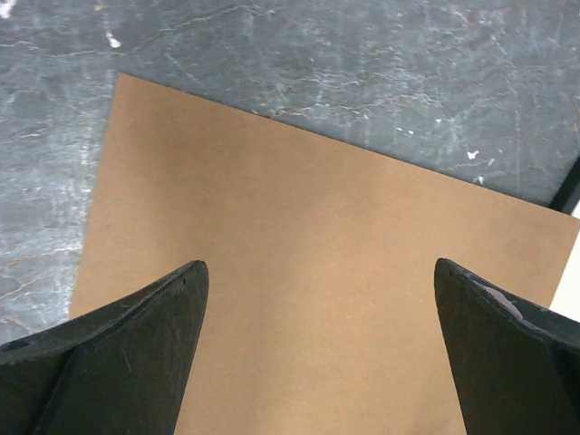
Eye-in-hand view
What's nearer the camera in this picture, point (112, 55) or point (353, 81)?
It looks like point (112, 55) is nearer.
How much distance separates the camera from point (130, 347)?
92mm.
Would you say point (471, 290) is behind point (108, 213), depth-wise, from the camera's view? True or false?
false
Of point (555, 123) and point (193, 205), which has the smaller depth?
The closer one is point (193, 205).
